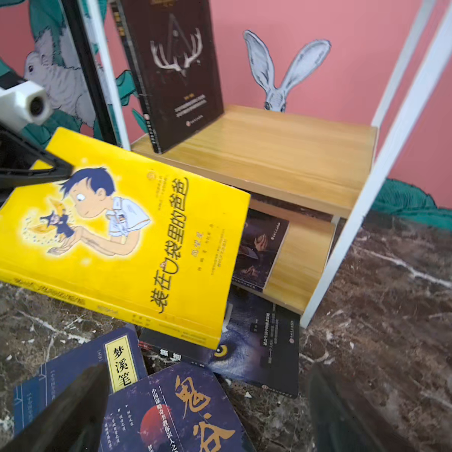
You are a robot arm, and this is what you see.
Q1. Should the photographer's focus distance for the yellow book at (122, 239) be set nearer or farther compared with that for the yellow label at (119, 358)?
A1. Nearer.

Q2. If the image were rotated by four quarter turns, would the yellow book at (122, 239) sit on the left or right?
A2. Left.

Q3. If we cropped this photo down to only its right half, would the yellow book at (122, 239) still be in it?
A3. No.

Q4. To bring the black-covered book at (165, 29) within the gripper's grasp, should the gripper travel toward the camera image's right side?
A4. No.

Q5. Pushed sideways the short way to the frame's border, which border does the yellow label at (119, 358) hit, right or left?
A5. Left.

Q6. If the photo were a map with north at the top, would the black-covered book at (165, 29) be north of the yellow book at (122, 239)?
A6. Yes.

